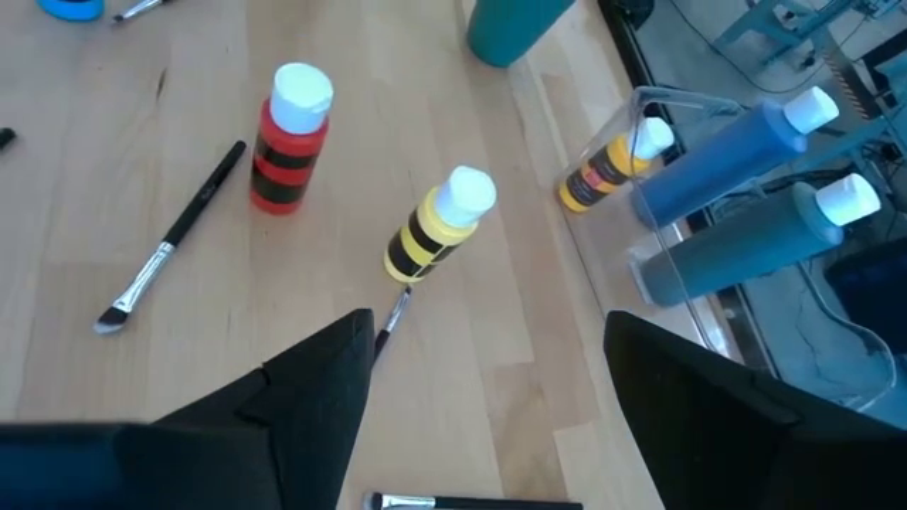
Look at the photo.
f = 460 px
A bar sliding in from the left side of the image would reach which one last, the yellow-striped bottle at [445, 217] or the blue bottle at [760, 142]?
the blue bottle

Which way, right or left in the camera's view, would the yellow-striped bottle at [445, 217] move if kicked on the side turned away from the yellow bottle at [605, 170]?
right

If the yellow bottle at [605, 170] stays put and the paintbrush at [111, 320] is nudged sideways toward it, is the paintbrush nudged right or left?
right

If a robot misplaced the blue bottle at [760, 142] onto the paintbrush's location, which direction in the image fixes it, right or left?
right

In top-left-origin pixel coordinates, would checking whether the y of the paintbrush is below the y of the red bottle at [294, 122] numerically return true?
no

If the paintbrush gets picked up only if it is not farther from the camera than the yellow bottle at [605, 170], does the paintbrush get picked up?
yes

